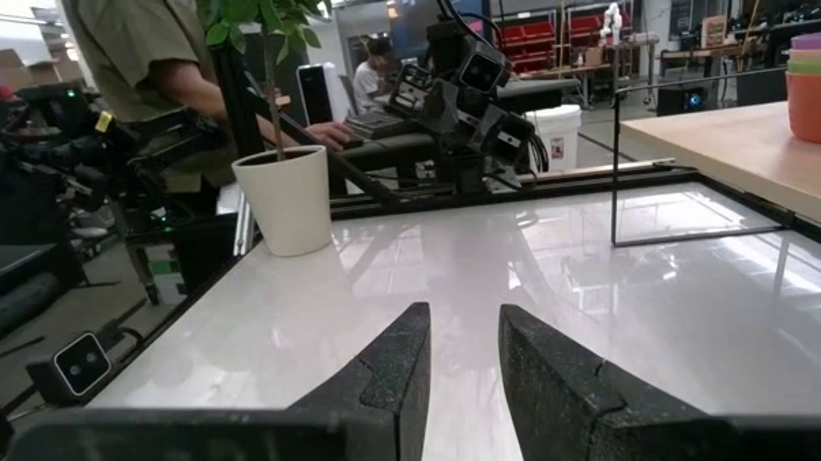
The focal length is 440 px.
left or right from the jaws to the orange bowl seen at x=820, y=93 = right
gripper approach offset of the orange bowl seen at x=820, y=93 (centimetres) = 21.9
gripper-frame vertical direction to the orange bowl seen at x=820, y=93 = up
